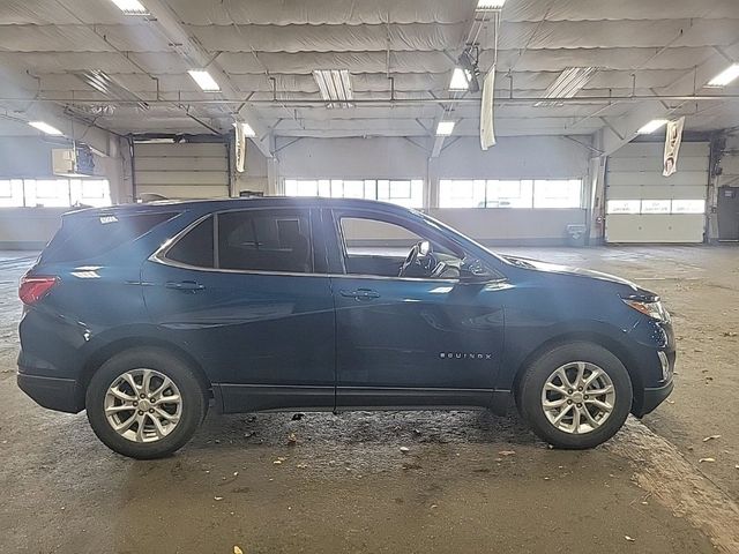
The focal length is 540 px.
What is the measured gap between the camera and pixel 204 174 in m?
20.9

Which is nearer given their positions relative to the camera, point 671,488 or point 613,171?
point 671,488

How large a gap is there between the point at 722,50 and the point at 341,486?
12.1m

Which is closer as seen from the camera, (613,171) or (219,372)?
(219,372)

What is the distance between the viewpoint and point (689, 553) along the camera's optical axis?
2.27 metres

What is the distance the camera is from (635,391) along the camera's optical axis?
3.23 metres

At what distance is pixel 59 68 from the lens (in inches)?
475

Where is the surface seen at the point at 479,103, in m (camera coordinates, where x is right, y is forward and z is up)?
(2.87, 14.15, 4.52)

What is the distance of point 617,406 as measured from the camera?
3.15 metres

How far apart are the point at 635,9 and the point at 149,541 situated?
32.7 ft

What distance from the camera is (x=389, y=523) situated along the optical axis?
2.49 metres

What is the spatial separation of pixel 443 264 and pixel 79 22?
9.21 meters

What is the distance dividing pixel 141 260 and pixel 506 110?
1559cm

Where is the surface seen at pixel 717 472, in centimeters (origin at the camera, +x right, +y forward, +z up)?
(191, 298, -107)

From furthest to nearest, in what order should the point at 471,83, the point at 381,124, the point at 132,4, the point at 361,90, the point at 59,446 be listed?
the point at 381,124, the point at 361,90, the point at 471,83, the point at 132,4, the point at 59,446

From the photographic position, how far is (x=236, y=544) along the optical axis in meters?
2.34

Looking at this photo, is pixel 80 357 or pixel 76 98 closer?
pixel 80 357

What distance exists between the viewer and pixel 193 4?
8508 millimetres

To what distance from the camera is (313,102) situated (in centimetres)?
1375

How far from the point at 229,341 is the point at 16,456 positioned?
4.95 feet

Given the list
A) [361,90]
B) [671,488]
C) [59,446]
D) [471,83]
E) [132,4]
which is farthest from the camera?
[361,90]

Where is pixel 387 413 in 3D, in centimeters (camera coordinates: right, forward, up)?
(13, 389, -98)

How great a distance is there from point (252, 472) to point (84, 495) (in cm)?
83
